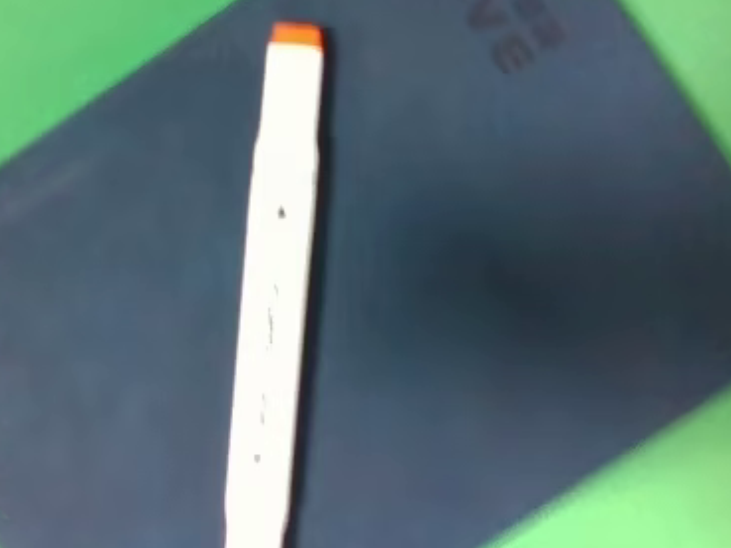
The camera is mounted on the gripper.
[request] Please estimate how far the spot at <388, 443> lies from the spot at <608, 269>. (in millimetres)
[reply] 76 millimetres
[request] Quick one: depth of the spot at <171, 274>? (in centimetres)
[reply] 32.2 centimetres
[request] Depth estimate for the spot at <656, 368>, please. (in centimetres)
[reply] 33.4 centimetres
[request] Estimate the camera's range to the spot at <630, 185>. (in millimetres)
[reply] 332 millimetres
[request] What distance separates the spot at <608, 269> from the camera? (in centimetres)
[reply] 33.2 centimetres
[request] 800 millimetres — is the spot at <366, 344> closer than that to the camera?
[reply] Yep
